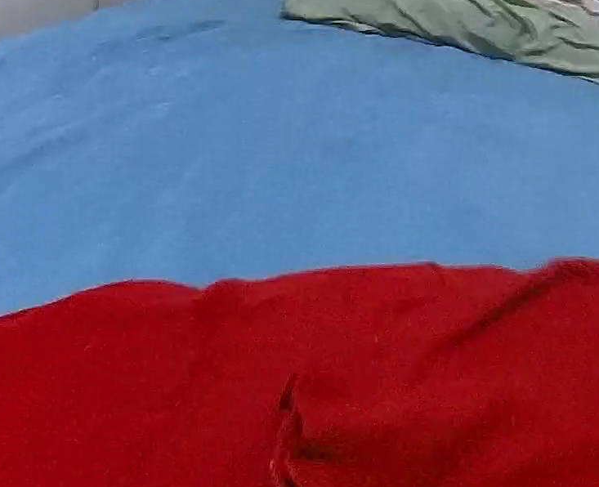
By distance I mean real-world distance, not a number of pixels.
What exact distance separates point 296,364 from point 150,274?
0.299 ft

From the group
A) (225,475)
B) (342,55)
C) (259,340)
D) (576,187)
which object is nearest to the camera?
(225,475)

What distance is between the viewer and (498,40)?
102.3cm

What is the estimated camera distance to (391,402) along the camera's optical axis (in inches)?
7.44

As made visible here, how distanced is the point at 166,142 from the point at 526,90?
0.554 m

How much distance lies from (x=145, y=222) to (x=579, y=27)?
1.046m

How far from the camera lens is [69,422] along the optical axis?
0.177m

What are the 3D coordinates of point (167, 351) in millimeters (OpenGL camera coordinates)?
(-47, -37, -211)

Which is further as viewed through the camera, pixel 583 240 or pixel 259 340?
pixel 583 240

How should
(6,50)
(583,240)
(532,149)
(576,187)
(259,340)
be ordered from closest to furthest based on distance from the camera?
(259,340) < (583,240) < (576,187) < (532,149) < (6,50)

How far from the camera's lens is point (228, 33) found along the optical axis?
30.95 inches

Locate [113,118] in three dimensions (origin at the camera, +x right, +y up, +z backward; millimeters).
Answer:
(-141, 101, -448)

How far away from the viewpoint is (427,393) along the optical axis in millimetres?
197

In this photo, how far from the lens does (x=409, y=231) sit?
1.090 ft

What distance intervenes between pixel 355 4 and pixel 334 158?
0.741 metres

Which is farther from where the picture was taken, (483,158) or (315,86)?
(315,86)

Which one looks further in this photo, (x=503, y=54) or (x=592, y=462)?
(x=503, y=54)

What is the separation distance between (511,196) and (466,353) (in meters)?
0.211

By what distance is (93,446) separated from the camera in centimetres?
16.9

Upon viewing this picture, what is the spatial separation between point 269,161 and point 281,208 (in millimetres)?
73

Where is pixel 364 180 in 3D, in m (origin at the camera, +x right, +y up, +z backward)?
(0.041, 0.042, -0.393)

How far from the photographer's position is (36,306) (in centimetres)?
23.7

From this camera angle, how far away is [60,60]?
58.1 cm
